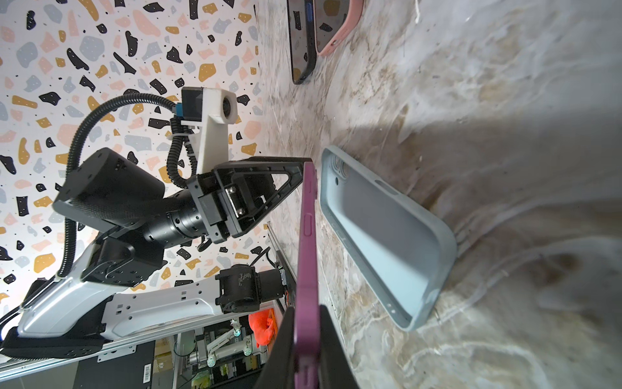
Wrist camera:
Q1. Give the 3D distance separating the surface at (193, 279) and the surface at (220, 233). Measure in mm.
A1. My estimate is 707 mm.

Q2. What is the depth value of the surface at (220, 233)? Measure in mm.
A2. It's about 205 mm away.

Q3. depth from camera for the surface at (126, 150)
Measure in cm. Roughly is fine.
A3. I'd say 66 cm.

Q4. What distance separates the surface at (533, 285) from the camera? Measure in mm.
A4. I'd say 80 mm.

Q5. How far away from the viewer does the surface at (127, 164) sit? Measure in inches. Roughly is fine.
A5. I'd estimate 8 in.

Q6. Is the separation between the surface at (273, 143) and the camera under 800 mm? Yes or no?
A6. yes

